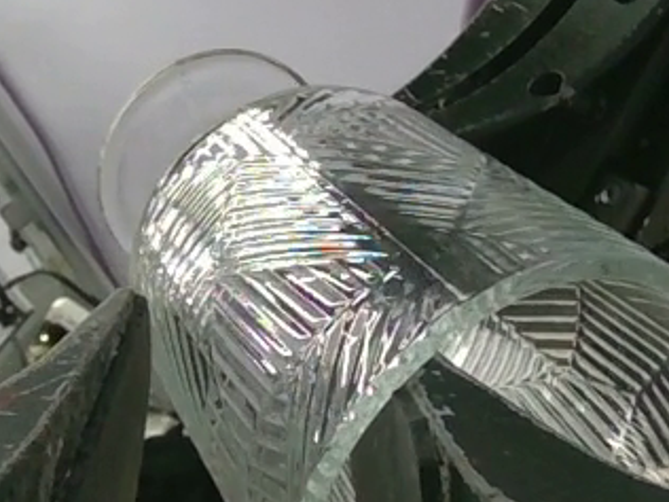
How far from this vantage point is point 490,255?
0.390 feet

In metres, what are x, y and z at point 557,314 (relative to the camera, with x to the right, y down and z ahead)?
(0.036, 0.010, 0.151)

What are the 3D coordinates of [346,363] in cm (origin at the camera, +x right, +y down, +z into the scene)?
(0.1, 1.4, 11.8)

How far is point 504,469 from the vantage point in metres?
0.079

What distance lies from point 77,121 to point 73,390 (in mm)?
941

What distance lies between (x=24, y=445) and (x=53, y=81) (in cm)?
95.7

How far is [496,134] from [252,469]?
12.9 centimetres

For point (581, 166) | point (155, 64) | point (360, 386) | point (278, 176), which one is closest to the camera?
point (360, 386)

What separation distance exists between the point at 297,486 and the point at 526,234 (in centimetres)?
4.4

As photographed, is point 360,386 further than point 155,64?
No

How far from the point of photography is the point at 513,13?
0.818ft

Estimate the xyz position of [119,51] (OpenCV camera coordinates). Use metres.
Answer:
(-0.226, -0.209, 0.935)

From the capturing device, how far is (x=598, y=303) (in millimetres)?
144

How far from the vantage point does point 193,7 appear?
892 millimetres

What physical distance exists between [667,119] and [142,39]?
758 millimetres

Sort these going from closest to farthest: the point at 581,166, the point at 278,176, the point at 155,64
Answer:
the point at 278,176 → the point at 581,166 → the point at 155,64

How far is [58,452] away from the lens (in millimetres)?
84

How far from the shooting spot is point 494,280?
114 millimetres

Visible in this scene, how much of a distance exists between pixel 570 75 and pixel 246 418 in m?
0.140

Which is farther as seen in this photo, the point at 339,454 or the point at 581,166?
the point at 581,166

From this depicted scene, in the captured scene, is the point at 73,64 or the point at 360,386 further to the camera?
the point at 73,64

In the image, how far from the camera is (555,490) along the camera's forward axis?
0.073 metres

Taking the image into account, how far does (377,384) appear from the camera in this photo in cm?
11.1
